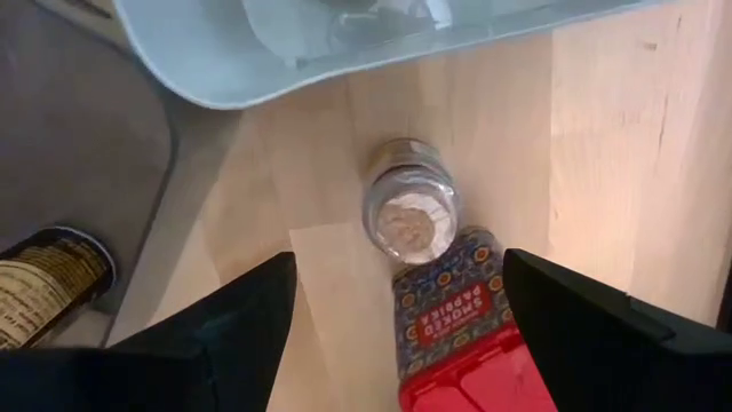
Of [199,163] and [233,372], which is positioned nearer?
[233,372]

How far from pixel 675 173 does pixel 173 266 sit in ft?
0.904

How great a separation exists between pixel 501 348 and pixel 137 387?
0.404 feet

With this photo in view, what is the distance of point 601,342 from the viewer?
6.8 cm

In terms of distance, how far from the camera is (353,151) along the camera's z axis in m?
0.185

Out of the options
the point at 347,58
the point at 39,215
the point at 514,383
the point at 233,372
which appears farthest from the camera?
the point at 39,215

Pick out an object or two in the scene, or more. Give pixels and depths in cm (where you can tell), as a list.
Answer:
- red-lidded paprika tin [456, 333]: 15.4 cm
- small clear jar [411, 215]

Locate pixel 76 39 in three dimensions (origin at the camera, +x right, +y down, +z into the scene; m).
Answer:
(-0.132, -0.077, 0.168)

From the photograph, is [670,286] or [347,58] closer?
[347,58]

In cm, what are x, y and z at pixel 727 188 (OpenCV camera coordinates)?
(18.6, -0.9, 18.7)

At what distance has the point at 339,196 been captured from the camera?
7.68 inches

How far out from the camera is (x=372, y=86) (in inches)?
6.78

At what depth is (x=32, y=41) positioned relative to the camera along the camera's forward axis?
0.555ft

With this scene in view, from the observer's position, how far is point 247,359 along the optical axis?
0.073 m

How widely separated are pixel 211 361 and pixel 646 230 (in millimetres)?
226

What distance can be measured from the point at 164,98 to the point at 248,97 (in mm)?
101

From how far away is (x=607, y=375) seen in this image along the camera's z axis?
0.220 ft

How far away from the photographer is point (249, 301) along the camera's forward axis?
74 millimetres
